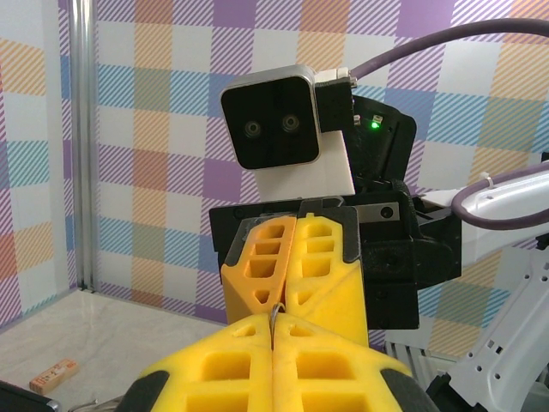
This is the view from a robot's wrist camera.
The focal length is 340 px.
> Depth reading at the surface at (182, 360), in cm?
7 centimetres
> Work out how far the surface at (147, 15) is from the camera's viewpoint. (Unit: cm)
69 centimetres
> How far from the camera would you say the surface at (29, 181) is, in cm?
67 centimetres
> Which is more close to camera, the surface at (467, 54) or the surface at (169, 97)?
the surface at (467, 54)
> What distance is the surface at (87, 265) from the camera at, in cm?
83 centimetres
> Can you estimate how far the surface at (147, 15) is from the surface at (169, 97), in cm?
17 centimetres
